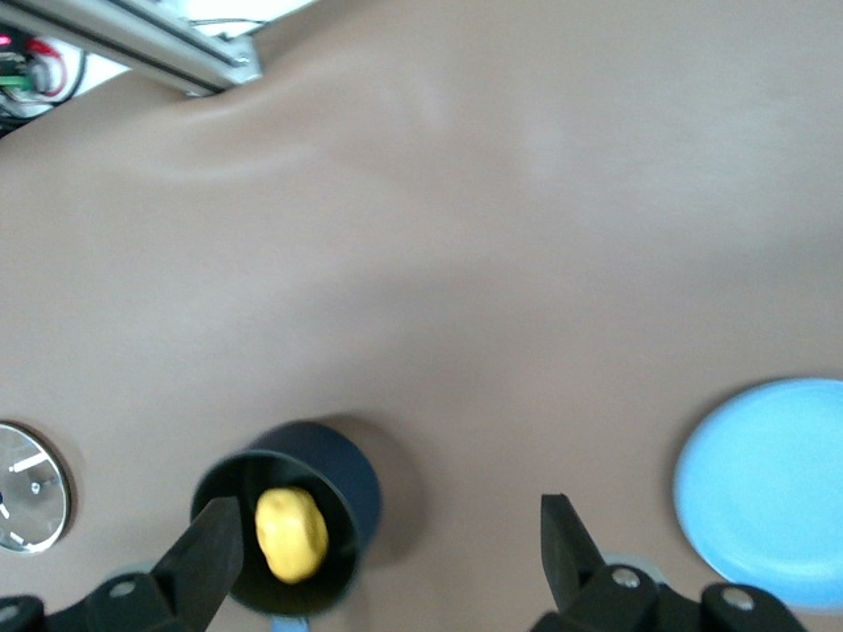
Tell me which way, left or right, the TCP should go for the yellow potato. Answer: Left for the yellow potato.
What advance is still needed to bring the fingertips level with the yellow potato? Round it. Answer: The yellow potato: 12 inches.
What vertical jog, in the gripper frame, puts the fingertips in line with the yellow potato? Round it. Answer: 7 inches down in the wrist view.
